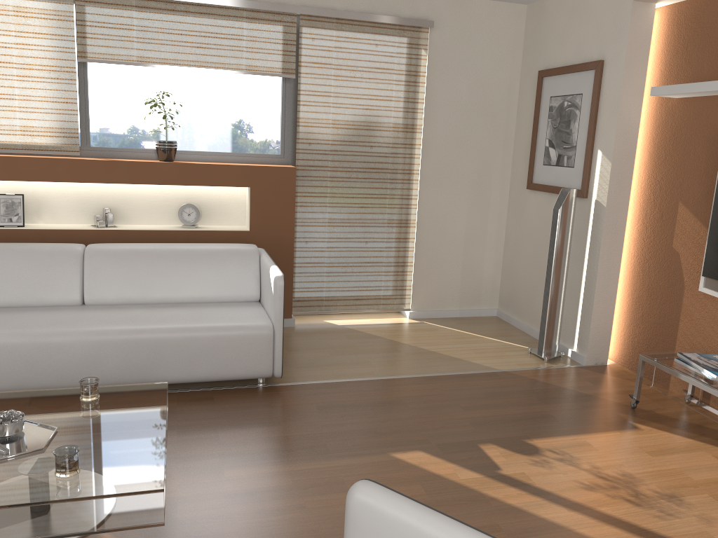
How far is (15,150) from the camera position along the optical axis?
4.06 meters

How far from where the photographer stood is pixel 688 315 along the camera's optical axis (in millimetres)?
3661

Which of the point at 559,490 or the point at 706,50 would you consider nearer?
the point at 559,490

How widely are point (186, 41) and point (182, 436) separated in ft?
8.79

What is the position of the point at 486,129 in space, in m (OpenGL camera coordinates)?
(1.02, 1.12, -4.96)

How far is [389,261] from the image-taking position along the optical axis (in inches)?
195

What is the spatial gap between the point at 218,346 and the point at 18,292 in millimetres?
1246

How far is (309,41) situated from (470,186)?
1.68 meters

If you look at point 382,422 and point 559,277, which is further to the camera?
point 559,277

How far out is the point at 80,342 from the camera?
125 inches

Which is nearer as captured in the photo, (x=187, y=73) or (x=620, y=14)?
(x=620, y=14)

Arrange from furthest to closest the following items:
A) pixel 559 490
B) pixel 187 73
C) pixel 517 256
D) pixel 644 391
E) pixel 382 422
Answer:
pixel 517 256 > pixel 187 73 > pixel 644 391 > pixel 382 422 > pixel 559 490

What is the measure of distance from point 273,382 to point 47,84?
2.44 m

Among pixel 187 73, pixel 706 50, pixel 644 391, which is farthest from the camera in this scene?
pixel 187 73

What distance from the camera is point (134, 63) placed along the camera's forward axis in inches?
163

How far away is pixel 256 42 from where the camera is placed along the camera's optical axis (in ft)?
14.2

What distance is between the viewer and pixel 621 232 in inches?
159

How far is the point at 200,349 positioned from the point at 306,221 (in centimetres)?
161

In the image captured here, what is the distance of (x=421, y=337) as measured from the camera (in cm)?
462

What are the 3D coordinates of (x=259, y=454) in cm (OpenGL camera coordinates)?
(-45, -84, -280)

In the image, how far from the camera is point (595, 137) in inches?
160

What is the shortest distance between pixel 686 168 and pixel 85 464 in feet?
11.4

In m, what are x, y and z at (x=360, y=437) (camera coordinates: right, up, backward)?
(0.01, -0.82, -3.01)
